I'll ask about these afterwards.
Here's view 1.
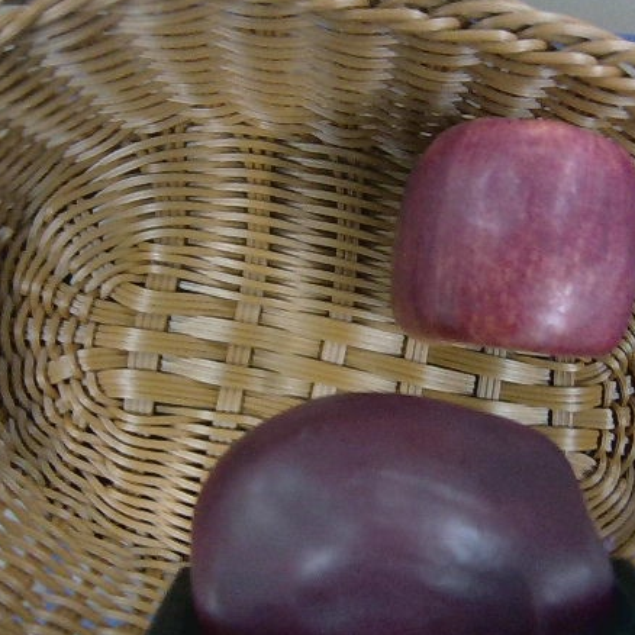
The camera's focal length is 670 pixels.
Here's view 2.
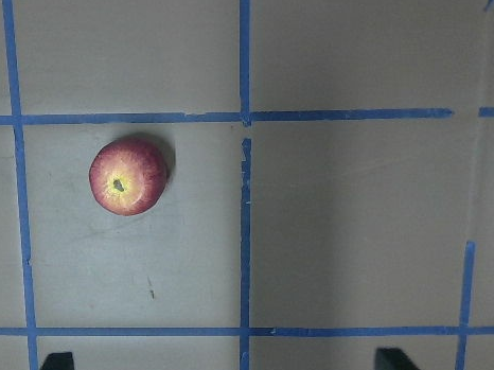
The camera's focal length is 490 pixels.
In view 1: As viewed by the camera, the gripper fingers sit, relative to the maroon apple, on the left.
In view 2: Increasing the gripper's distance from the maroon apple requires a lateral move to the right.
